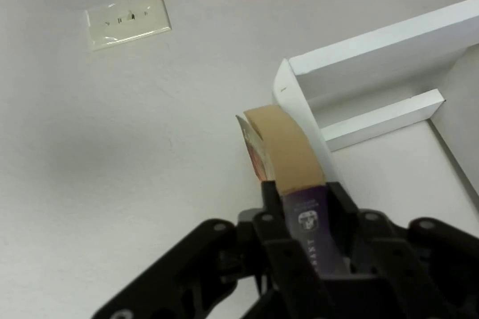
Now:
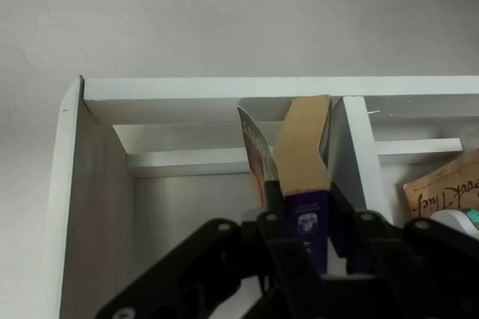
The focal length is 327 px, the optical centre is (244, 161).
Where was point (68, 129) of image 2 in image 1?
[296, 101]
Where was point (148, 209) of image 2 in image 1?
hidden
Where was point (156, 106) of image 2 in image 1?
[351, 66]
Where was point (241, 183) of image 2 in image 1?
[390, 143]
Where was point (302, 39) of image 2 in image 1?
out of view
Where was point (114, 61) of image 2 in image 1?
[235, 71]
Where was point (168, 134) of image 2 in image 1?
hidden
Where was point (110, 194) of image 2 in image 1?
hidden
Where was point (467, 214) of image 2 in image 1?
out of view
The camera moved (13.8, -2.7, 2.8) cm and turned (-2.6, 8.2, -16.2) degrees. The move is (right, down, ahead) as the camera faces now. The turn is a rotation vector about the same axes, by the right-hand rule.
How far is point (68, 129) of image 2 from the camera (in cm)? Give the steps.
In image 1: (296, 101)
Lens distortion: small
With the camera's turn undone = (296, 101) rotated by (2.6, -8.2, 16.2) degrees = (266, 97)
Parallax in x = 266 − 68 = 198 px
Pixels from centre = 266 − 244 = 22 px
Depth = (focal length × move right − pixels from centre × move ahead) ÷ parallax = (327 × 13.8 − 22 × 2.8) ÷ 198 = (4512.6 − 61.6) ÷ 198 = 4451 ÷ 198 = 22.5 cm
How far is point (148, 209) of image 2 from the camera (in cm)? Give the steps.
In image 1: hidden, so can't triangulate
Depth by eye ≈ 40.3 cm
